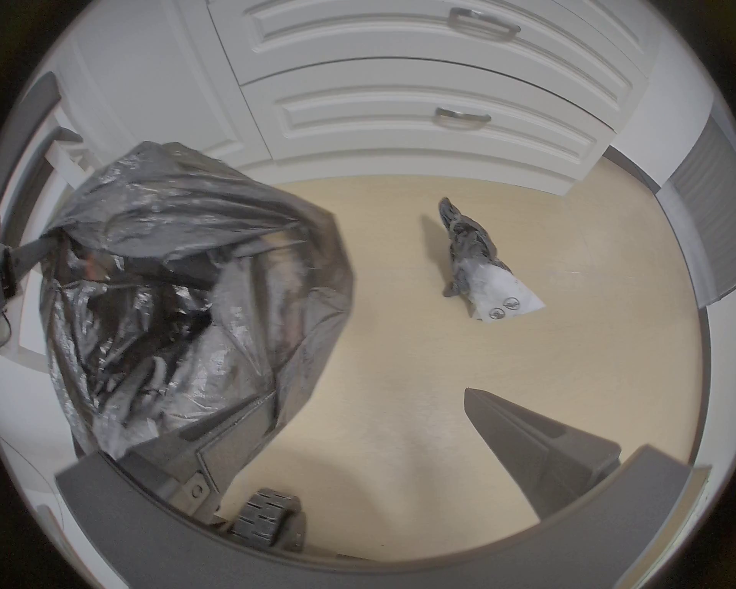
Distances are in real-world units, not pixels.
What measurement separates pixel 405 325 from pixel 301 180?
43.5 cm

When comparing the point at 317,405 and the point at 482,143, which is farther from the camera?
the point at 482,143

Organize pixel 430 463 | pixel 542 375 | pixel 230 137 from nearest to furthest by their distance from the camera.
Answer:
1. pixel 430 463
2. pixel 542 375
3. pixel 230 137

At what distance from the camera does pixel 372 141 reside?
1.128 feet

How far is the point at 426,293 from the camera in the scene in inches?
13.25

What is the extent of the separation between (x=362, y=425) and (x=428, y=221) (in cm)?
39.2

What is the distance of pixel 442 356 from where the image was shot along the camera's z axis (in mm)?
298

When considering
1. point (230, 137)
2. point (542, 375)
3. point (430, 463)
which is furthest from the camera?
point (230, 137)

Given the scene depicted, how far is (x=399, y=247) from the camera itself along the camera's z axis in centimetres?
37.0

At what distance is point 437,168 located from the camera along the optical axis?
0.408 m

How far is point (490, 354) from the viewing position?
0.952ft

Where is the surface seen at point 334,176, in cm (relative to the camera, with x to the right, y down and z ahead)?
(-8.3, -29.4, 44.5)

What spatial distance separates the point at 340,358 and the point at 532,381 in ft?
1.099

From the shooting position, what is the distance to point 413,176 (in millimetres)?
434

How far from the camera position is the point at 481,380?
278 mm

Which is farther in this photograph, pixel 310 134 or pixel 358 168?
pixel 358 168

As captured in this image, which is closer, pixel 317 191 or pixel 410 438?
pixel 410 438

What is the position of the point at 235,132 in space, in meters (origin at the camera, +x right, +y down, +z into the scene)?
(-0.278, -0.339, 0.292)

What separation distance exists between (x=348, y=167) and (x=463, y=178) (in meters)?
0.285

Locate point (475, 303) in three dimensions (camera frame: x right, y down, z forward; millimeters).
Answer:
(173, 14, 295)

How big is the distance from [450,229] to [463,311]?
0.463 ft

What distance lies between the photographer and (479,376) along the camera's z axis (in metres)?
0.280

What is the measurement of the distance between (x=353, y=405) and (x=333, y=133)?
1.627 ft
